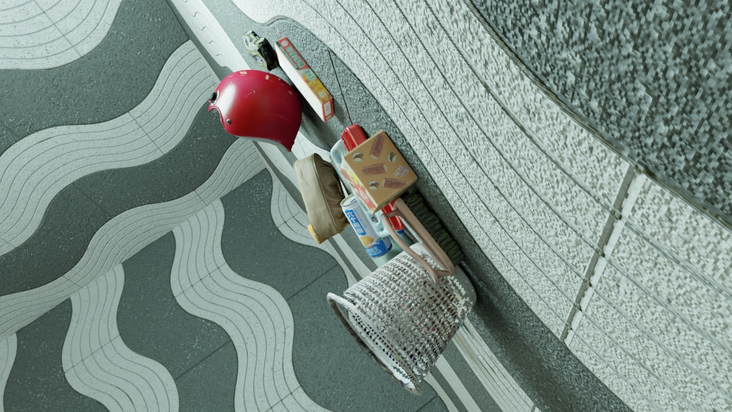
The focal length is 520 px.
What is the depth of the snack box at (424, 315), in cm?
129.1
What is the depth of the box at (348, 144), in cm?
95.7
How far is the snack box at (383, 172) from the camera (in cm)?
83.1
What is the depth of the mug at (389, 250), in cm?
114.0
